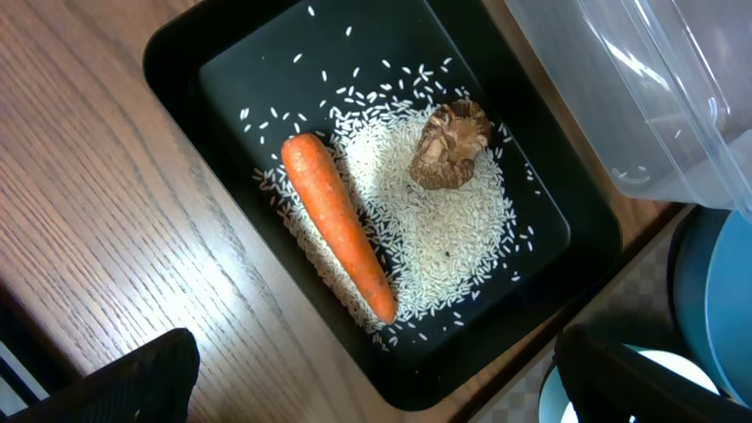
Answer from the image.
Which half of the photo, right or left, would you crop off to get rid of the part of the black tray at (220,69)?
left
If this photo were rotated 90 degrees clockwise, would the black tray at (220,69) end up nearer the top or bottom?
top
